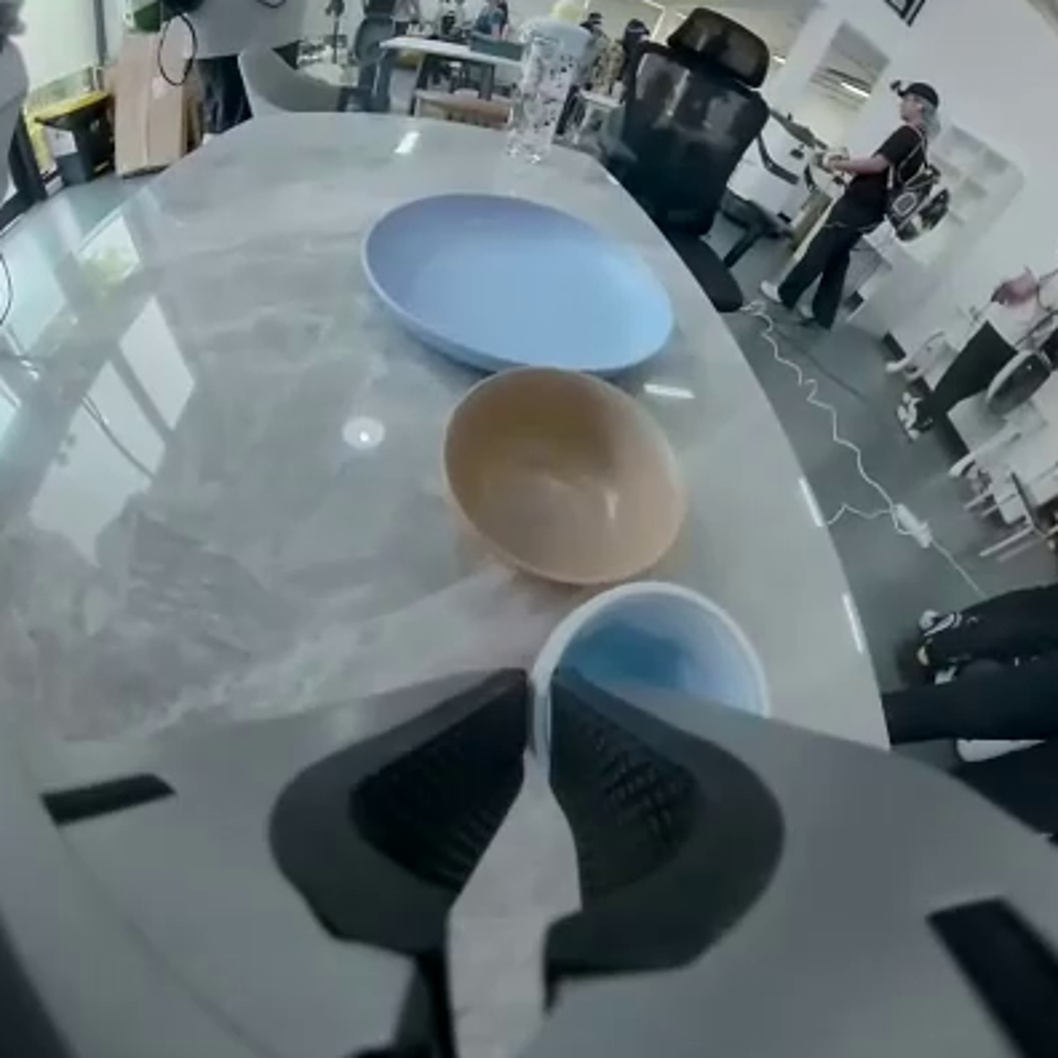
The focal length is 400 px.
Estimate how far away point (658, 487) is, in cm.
22.0
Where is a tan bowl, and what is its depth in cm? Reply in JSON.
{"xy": [567, 471], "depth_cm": 23.4}
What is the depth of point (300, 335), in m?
0.249
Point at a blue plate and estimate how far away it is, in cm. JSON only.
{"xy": [516, 279], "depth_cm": 34.1}
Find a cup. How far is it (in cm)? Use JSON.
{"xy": [663, 650], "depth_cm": 12.9}
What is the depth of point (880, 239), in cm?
244.3
